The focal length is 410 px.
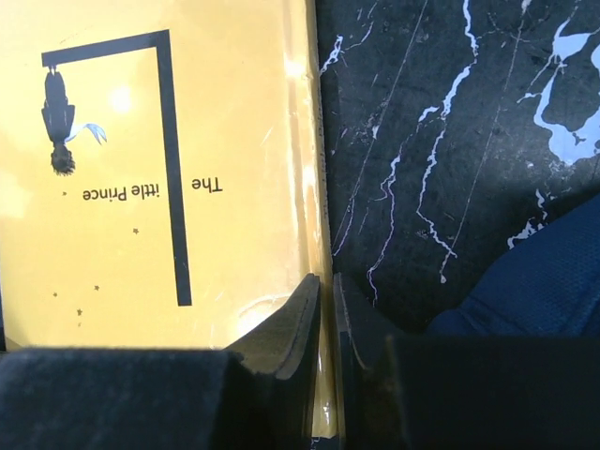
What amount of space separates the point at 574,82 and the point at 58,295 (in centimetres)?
21.3

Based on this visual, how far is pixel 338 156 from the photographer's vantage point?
0.518ft

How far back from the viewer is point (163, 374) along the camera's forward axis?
1.42 inches

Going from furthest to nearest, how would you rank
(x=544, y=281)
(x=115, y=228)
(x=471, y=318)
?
(x=115, y=228), (x=471, y=318), (x=544, y=281)

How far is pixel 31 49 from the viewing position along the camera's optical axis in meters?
0.183

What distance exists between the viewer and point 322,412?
0.505ft

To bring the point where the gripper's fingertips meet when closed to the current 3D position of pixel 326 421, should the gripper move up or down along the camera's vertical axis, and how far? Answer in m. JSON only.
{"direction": "down", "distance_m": 0.056}

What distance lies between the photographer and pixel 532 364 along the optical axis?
3.1cm

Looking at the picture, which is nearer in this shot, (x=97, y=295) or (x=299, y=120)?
(x=299, y=120)

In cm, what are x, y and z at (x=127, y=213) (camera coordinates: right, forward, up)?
(-7.1, 17.3, 0.5)

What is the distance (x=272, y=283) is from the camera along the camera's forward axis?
15.8 centimetres

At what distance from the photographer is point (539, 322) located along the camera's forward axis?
0.095 metres

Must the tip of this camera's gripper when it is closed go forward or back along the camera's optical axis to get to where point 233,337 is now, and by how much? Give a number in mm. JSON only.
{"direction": "back", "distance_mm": 62}

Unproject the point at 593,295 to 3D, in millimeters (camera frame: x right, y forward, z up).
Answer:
(65, 84, -16)

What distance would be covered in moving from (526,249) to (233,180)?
0.105 metres

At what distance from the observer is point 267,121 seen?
156 mm

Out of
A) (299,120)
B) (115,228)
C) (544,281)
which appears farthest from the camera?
(115,228)

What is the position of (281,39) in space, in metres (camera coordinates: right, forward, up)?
(-0.007, 0.153, 0.069)

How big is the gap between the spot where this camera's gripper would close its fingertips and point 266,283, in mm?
19

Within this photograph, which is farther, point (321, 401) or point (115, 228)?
point (115, 228)

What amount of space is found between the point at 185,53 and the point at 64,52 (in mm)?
56

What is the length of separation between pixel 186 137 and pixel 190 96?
0.64 inches

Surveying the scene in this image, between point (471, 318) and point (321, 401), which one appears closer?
point (471, 318)

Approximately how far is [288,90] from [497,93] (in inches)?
2.90

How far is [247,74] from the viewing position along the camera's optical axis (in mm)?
157

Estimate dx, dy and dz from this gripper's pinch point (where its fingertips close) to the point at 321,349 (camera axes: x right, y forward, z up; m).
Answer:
(0.004, 0.004, -0.028)
